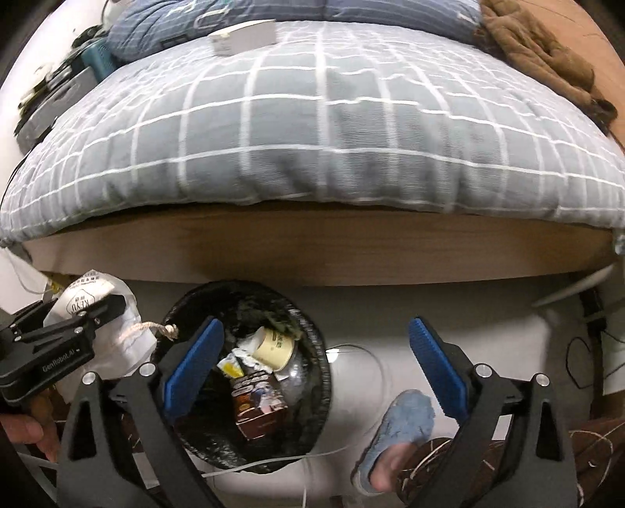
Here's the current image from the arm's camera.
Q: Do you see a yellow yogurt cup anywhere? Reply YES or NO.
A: YES.
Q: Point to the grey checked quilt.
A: (x=313, y=117)
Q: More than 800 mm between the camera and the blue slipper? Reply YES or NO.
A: NO.
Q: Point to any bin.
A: (x=313, y=335)
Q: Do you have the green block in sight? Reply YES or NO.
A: NO.
